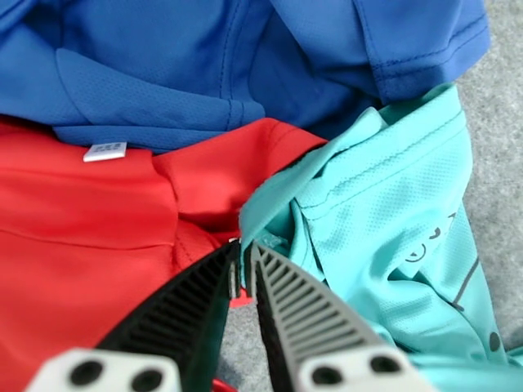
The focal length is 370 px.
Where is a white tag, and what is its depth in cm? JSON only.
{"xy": [106, 151], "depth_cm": 13.5}
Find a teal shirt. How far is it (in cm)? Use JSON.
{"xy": [368, 214], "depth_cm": 15.0}
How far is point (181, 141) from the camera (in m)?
0.15
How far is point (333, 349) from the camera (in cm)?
8.1
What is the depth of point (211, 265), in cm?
11.7
